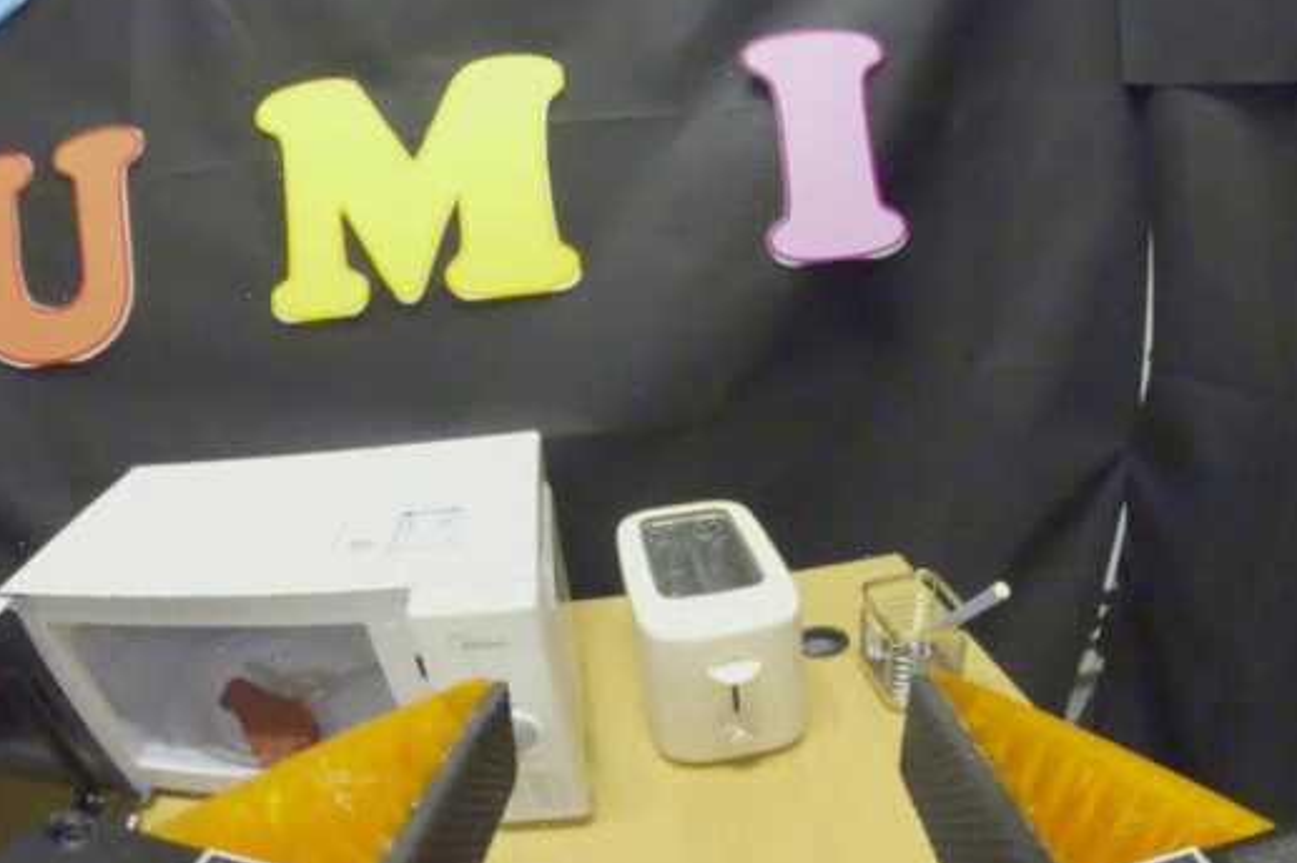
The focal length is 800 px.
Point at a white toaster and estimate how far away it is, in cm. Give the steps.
Position in the image: (708, 630)
Endpoints: (637, 645), (800, 616)
Size in pixels = √((800 - 637)² + (645 - 616)²) = 166 px
Real size ≈ 12.1 cm
Depth = focal length × real size / size in pixels = 800 × 12.1 / 166 = 58.3 cm
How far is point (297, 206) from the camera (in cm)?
82.8
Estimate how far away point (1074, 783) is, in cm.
9.3
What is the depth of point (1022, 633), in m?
1.134
